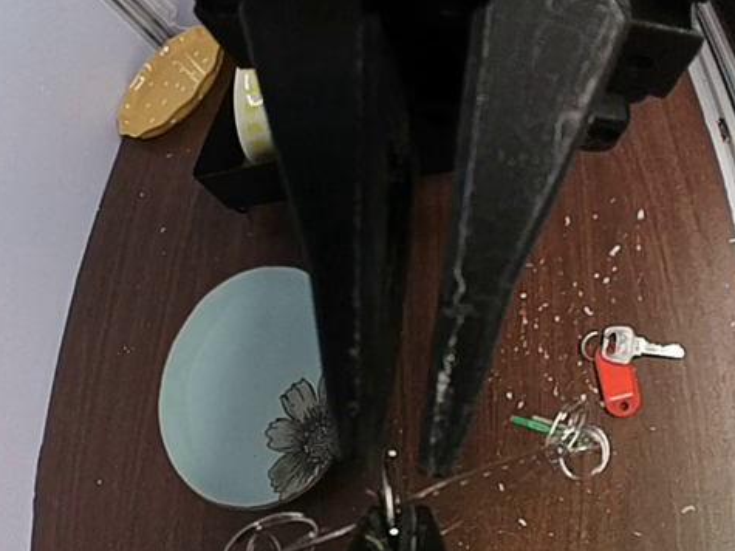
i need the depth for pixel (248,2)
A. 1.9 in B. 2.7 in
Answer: B
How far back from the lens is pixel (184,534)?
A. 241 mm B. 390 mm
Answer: B
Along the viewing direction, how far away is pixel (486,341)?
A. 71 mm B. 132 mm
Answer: A
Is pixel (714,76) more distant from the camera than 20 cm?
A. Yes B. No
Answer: A
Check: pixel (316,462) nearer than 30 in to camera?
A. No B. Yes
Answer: B
